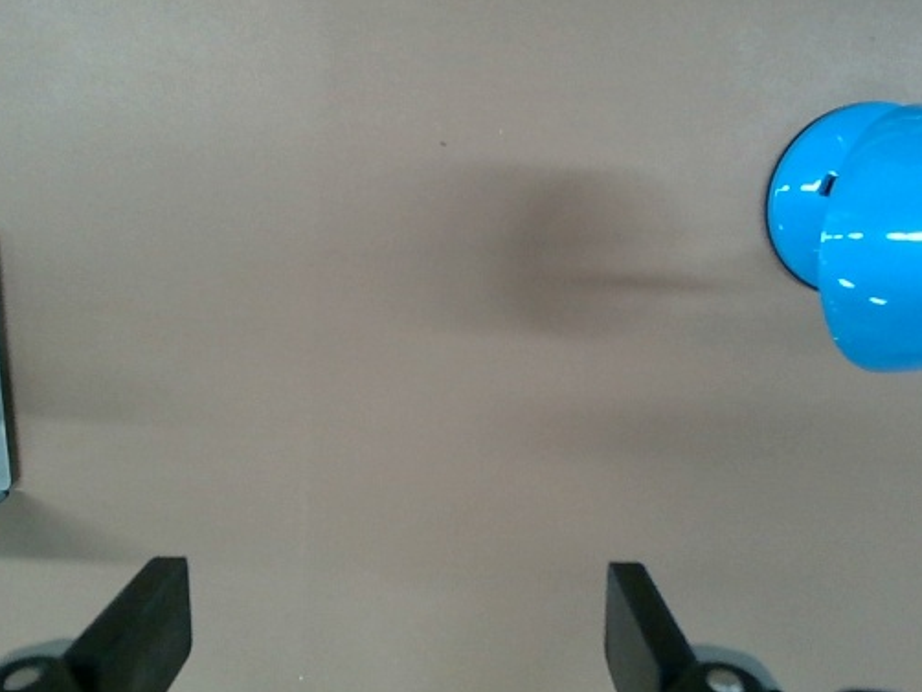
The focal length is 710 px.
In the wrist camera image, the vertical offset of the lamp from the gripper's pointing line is 0.091 m up.
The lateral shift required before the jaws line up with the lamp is 0.195 m right.
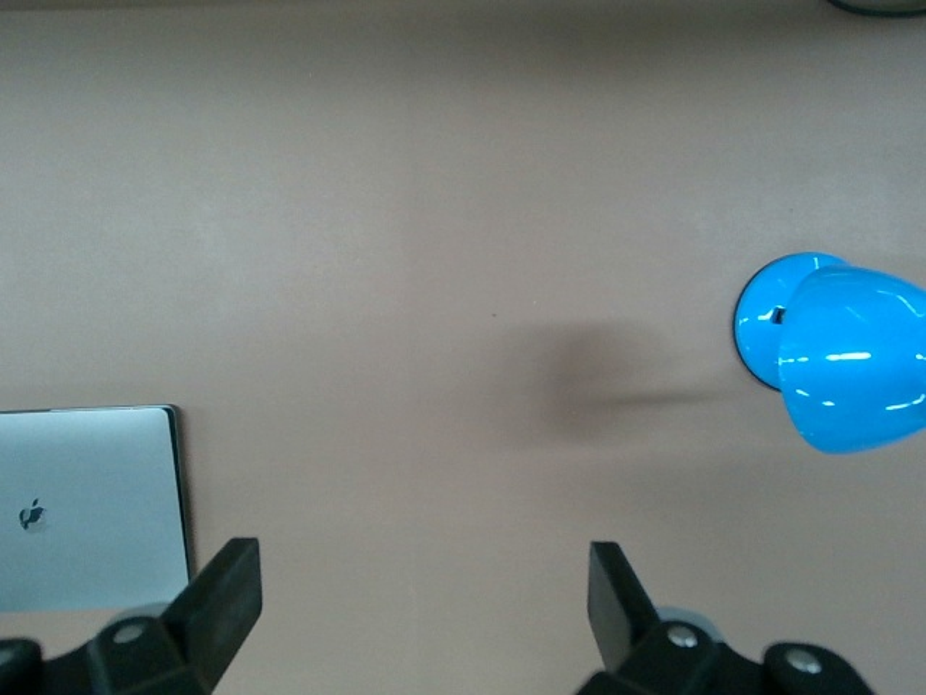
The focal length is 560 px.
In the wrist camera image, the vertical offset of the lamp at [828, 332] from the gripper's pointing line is 0.051 m up.
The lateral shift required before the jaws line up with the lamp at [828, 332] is 0.223 m right.
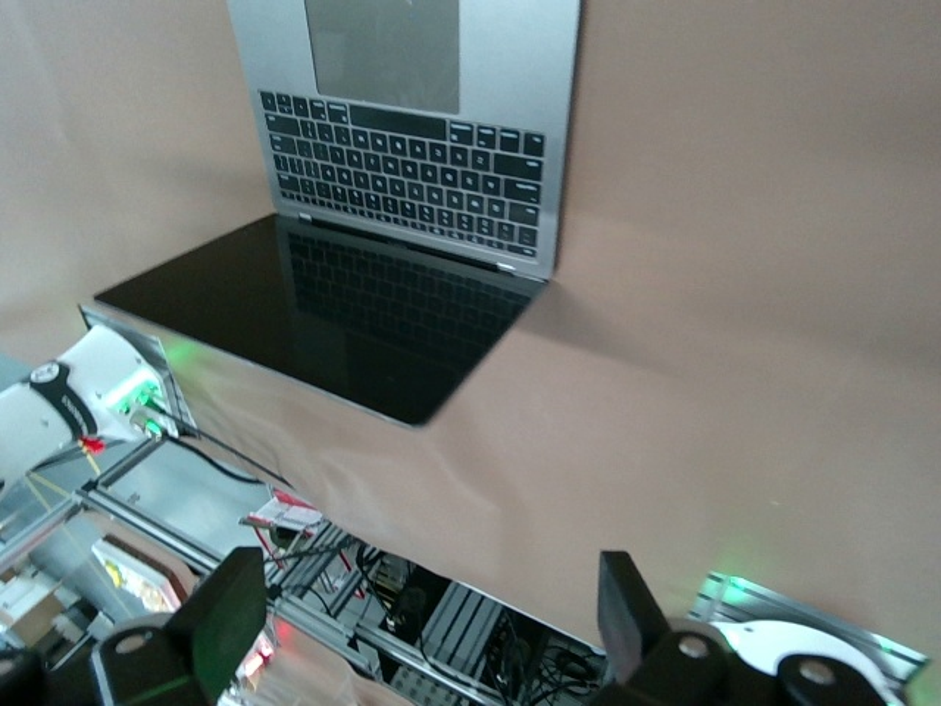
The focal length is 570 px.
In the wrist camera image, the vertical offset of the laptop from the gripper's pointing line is 0.213 m up.
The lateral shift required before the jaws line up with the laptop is 0.034 m left.
